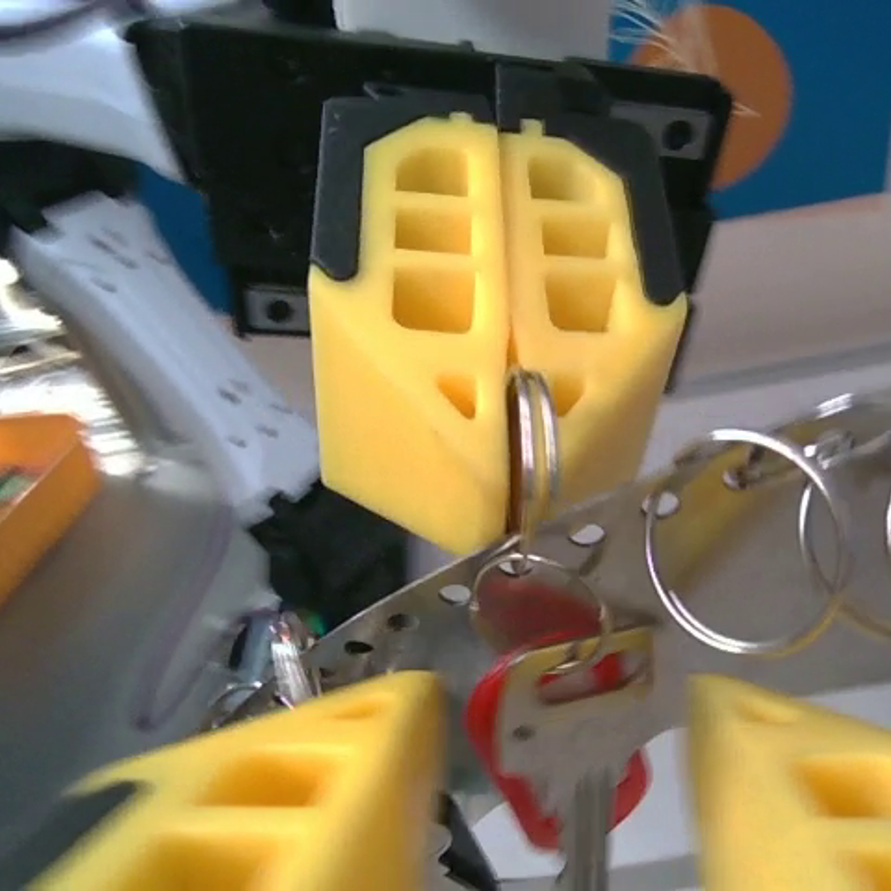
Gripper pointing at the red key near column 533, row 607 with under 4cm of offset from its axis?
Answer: yes
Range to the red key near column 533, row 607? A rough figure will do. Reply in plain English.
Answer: Depth: 9cm.
